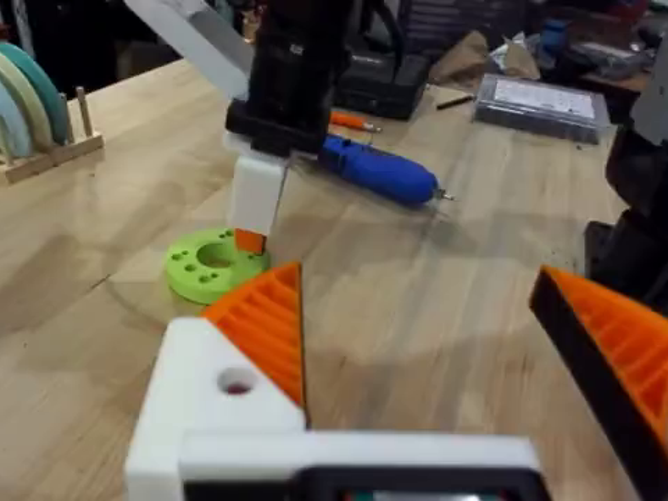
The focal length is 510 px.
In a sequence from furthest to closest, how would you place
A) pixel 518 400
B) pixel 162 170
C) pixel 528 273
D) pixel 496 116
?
pixel 496 116 → pixel 162 170 → pixel 528 273 → pixel 518 400

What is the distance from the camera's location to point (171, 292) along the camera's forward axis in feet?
1.36

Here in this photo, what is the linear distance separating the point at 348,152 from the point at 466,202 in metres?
0.15

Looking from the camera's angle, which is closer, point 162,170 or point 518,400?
point 518,400

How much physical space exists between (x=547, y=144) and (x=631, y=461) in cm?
70.6

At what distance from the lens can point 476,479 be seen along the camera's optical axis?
11.0 cm

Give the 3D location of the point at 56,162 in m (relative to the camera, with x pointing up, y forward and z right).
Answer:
(0.101, 0.562, -0.317)

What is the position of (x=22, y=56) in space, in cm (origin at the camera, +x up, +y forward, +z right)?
(20.7, 52.4, -33.2)

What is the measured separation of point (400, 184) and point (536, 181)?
0.705 feet

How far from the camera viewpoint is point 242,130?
1.079ft

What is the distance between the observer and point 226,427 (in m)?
0.11

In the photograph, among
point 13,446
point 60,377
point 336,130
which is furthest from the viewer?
point 336,130

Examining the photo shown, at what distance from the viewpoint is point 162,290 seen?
16.34 inches

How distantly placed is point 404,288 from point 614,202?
0.35m

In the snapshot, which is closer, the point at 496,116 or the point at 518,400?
the point at 518,400

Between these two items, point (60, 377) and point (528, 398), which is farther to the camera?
point (528, 398)

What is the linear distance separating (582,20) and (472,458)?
207.5 centimetres

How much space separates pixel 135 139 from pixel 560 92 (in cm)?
71.9

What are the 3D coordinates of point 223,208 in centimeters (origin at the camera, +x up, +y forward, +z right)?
(4.5, 53.0, -11.7)

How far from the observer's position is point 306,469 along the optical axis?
0.10 metres

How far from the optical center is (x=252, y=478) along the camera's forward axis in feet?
0.34

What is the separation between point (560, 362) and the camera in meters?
0.40

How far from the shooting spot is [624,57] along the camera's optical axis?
149.8cm
